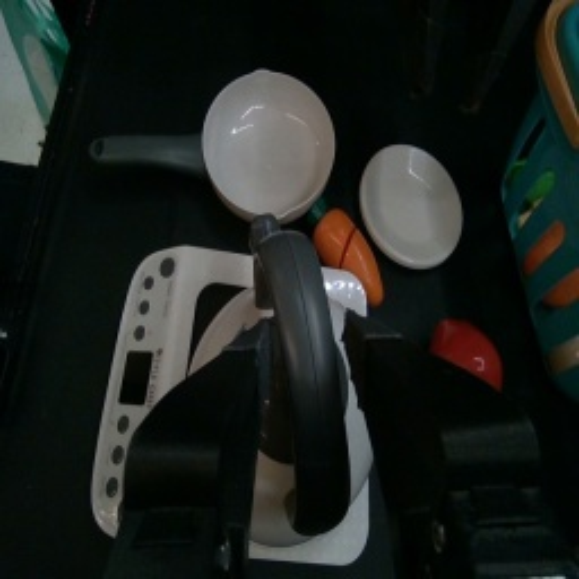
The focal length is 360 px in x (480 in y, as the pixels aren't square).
is the surface at (157, 215) closer than 500 millimeters to the camera -> yep
Which lies at the greater depth: the surface at (48, 374) or the surface at (500, 256)? -> the surface at (500, 256)
is the white pan at (270, 143) closer than 100 millimeters to the camera -> nope
Which is further off, the surface at (107, 503) or the surface at (159, 525)? -> the surface at (107, 503)
